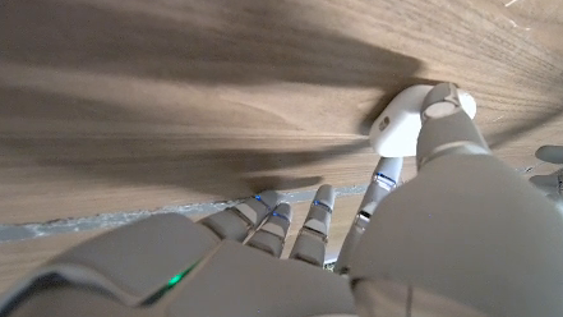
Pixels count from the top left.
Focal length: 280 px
Query: The case at <395, 129> — depth? A rough figure will do.
Result: about 11 cm
Query: please estimate depth for the spot at <443, 120>
A rough figure will do.
Result: about 8 cm
Query: distance from camera to the spot at <494, 14>? A rough figure will do.
Result: about 10 cm
Query: Depth reading at the spot at <184, 246>? A rough figure will do.
Result: about 8 cm
Query: In terms of depth, which comes first from the camera: the spot at <414, 1> or the spot at <308, 280>?
Result: the spot at <308, 280>
Query: I'm wondering how far the spot at <494, 14> is from the case at <395, 129>. A rough figure will do.
Result: about 5 cm
